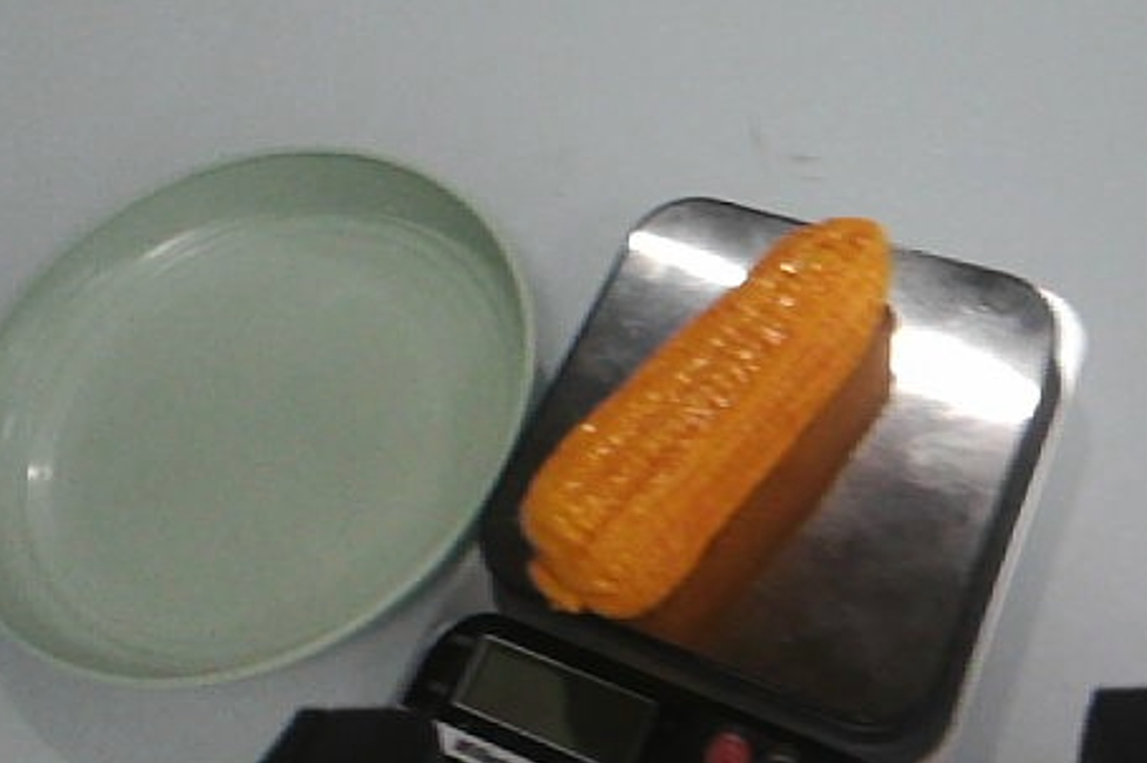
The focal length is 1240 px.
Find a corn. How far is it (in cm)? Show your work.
Position in the image: (635, 491)
Edge pixels: (549, 601), (858, 220)
Size in pixels = √((858 - 549)² + (601 - 220)²) = 491 px
True size ≈ 13.3 cm
Distance = focal length × true size / size in pixels = 1240 × 13.3 / 491 = 33.6 cm
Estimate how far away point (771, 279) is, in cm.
33.4
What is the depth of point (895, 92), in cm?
46.1
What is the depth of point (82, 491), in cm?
41.8
